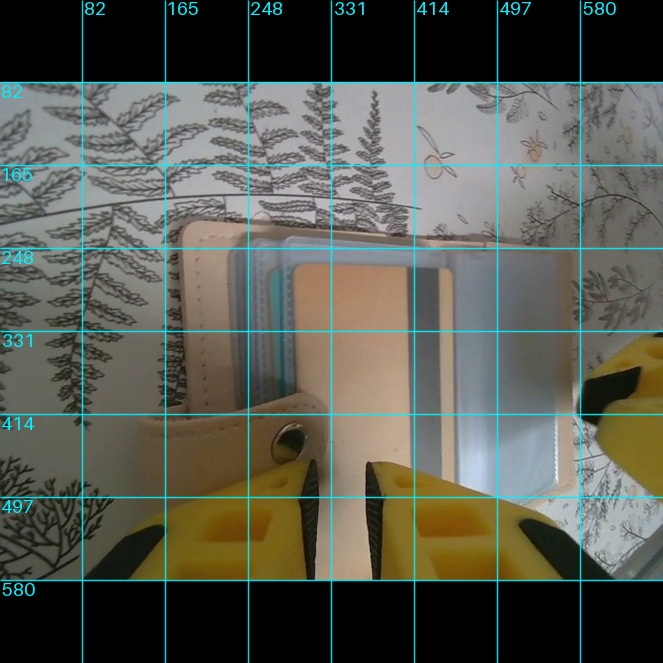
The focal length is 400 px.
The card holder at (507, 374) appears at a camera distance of 15.1 centimeters.
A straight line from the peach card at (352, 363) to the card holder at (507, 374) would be 7.5 centimeters long.
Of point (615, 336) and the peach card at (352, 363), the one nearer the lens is the peach card at (352, 363).
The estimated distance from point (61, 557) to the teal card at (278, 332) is 6.3 centimeters.
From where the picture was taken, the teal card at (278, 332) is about 9.5 centimeters away.
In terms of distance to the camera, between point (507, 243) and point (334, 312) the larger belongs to point (507, 243).
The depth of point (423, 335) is 12.1 centimeters.
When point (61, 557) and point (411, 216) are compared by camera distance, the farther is point (411, 216).
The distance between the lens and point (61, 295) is 7.9 centimeters.
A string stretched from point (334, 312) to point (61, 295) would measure 5.9 centimeters.
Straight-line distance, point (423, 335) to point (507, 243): 6.7 centimeters.
